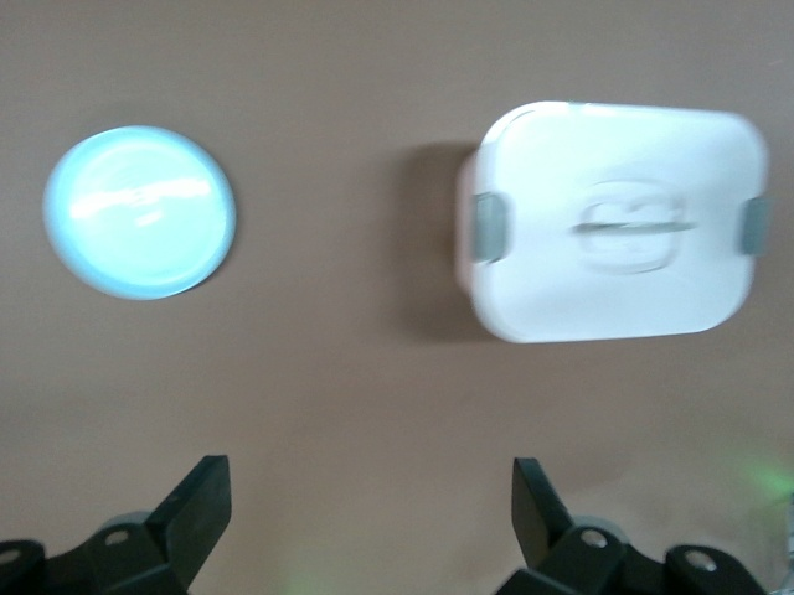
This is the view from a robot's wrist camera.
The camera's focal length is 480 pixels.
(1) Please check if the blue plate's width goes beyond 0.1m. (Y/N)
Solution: Y.
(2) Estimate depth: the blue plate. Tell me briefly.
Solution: The blue plate lies at roughly 0.529m from the camera.
